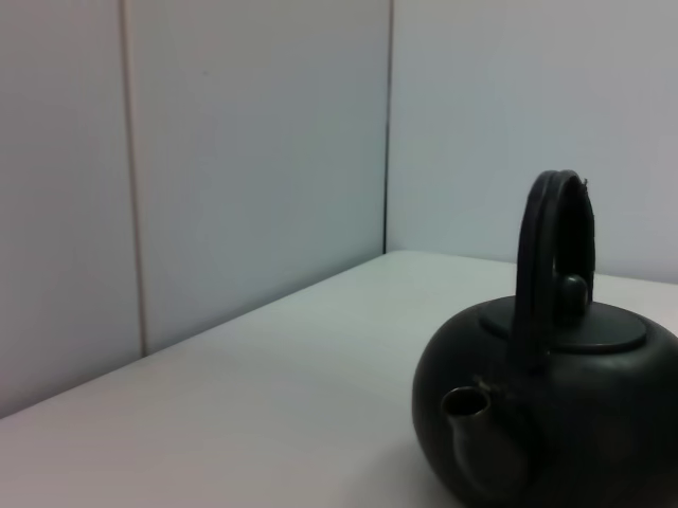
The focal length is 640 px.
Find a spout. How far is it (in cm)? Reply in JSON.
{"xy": [493, 460], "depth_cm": 23.5}
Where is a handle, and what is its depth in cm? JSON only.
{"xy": [549, 254], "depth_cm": 25.6}
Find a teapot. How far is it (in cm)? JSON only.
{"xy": [545, 392], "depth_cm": 24.8}
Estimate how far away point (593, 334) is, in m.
0.269
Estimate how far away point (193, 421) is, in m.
0.383
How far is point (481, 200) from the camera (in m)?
0.730
